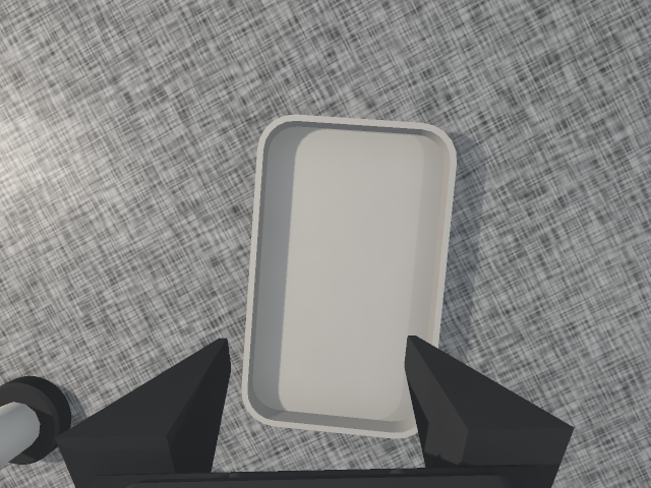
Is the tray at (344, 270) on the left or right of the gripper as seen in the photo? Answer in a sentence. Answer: Aligning the TCP with the tray at (344, 270) requires a shift to the right.
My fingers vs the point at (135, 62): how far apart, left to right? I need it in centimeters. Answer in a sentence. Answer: For the fingers to line up with the point at (135, 62), the hand should shift 18.5 centimeters left.
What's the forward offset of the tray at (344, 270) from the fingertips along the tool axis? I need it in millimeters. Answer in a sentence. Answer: Looking down the gripper's axis, the fingertips are behind the tray at (344, 270) by 225 millimeters.
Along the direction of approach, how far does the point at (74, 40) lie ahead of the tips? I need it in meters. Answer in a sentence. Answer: Along the gripper's pointing direction, the point at (74, 40) lies ahead of the fingertips by 0.328 meters.
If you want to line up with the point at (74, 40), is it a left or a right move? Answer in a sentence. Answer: To grasp the point at (74, 40), the jaws have to slide left.
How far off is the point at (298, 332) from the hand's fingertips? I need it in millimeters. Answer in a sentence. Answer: The distance separating the point at (298, 332) from the fingertips is 253 millimeters.
